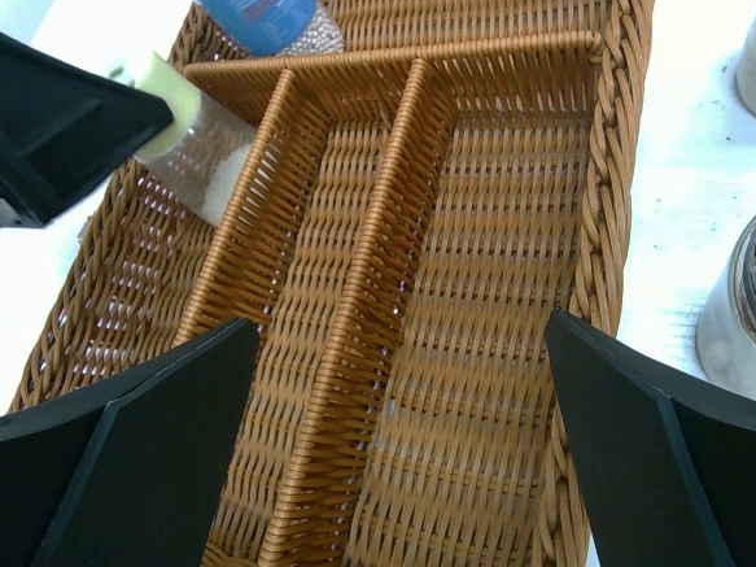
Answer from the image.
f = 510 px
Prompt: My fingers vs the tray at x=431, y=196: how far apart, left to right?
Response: 0.013 m right.

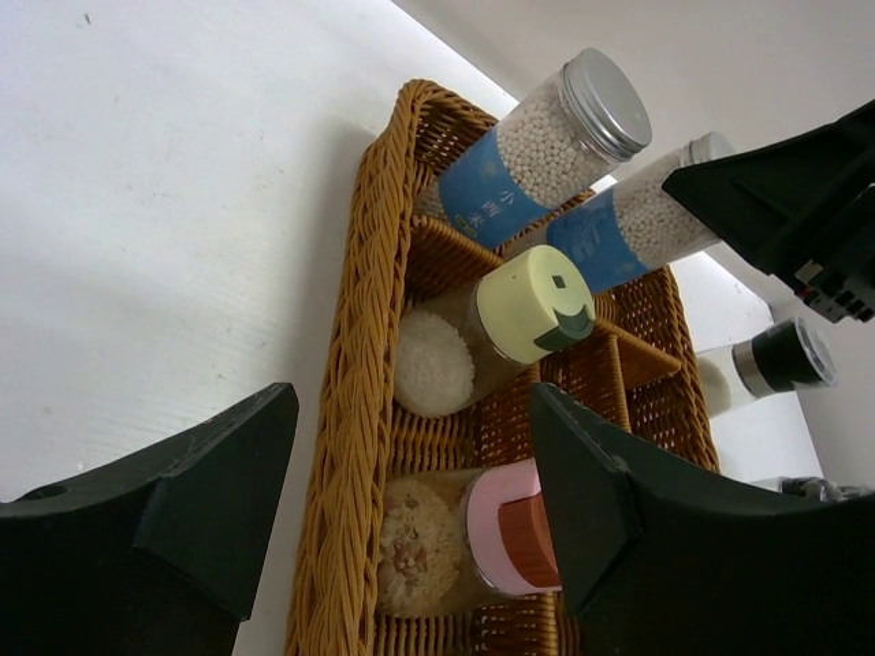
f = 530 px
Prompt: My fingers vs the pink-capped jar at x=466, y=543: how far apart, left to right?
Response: 0.019 m right.

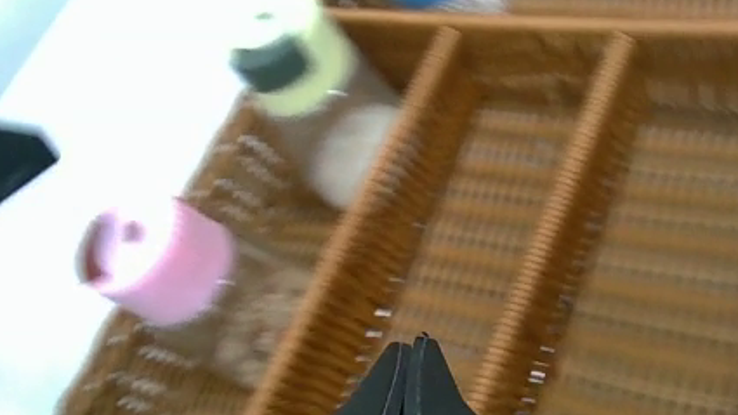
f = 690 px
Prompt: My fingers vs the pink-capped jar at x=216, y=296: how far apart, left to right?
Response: 0.082 m left.

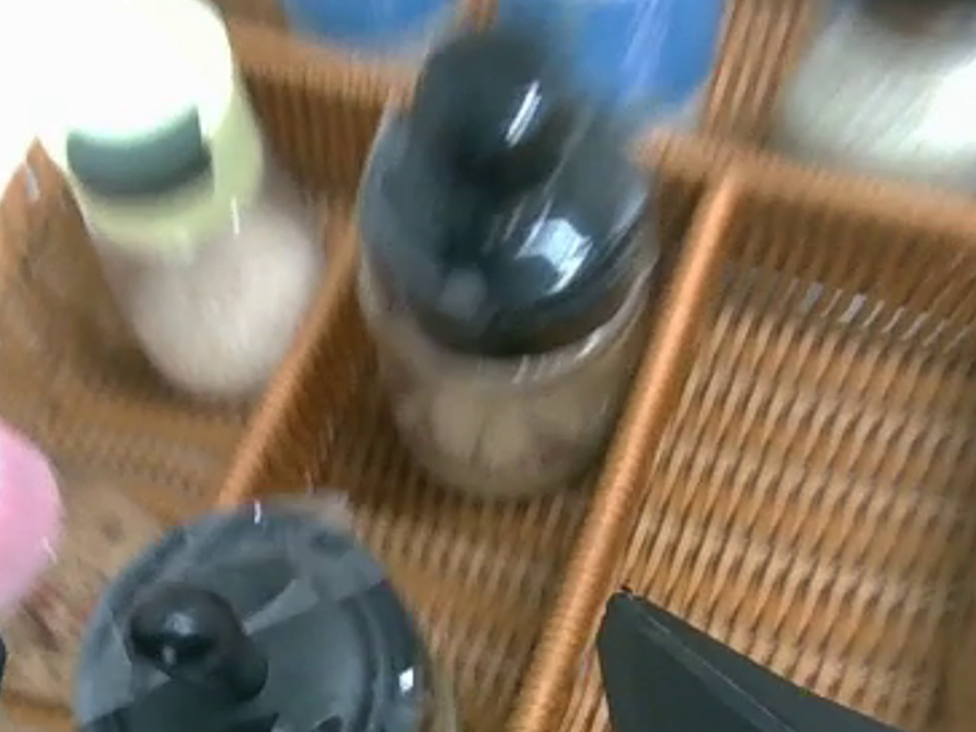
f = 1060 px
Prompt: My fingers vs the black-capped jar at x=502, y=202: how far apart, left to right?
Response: 0.037 m right.

